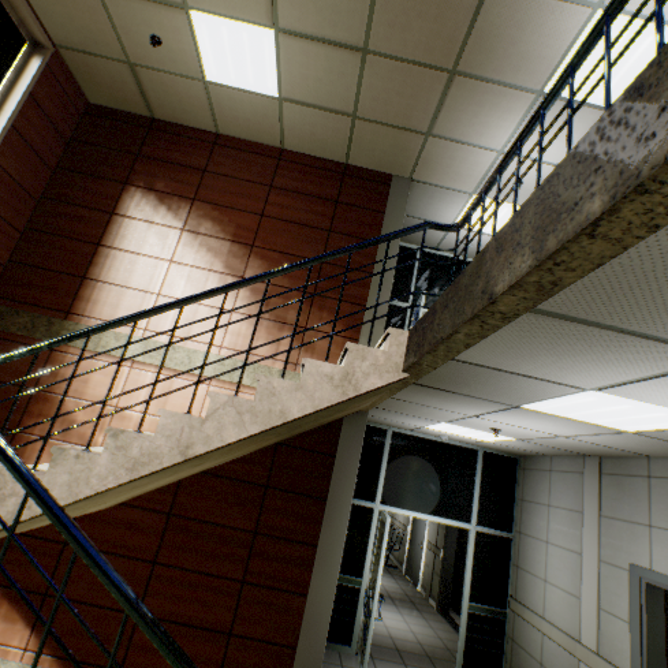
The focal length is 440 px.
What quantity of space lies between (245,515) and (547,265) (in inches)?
192

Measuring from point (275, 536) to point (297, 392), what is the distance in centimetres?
300

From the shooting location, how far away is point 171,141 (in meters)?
6.44

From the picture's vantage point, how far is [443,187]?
663 centimetres

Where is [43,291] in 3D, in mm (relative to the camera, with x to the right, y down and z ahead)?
(-3774, -571, 5720)

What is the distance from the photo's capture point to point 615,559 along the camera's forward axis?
5010 mm

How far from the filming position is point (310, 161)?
653 centimetres

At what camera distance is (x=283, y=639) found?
4951 millimetres

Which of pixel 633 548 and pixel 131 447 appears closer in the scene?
pixel 131 447

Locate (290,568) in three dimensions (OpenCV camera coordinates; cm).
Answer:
(-49, 264, 513)

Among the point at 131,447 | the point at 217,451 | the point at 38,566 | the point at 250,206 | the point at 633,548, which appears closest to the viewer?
the point at 38,566

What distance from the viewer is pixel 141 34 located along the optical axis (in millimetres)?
5081

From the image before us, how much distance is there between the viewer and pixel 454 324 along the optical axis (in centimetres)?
201

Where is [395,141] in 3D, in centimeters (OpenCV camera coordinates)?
(85, -267, 587)

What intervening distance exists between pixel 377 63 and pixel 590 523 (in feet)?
19.9

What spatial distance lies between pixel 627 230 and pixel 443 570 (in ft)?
34.9

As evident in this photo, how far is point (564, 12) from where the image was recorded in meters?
3.82

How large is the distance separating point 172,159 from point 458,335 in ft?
19.2

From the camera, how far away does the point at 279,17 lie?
4472mm

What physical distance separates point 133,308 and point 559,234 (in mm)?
5609

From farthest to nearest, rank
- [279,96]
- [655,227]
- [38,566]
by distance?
[279,96] → [38,566] → [655,227]

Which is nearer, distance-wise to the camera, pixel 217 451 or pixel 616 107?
pixel 616 107

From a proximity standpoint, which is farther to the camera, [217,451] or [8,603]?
[8,603]
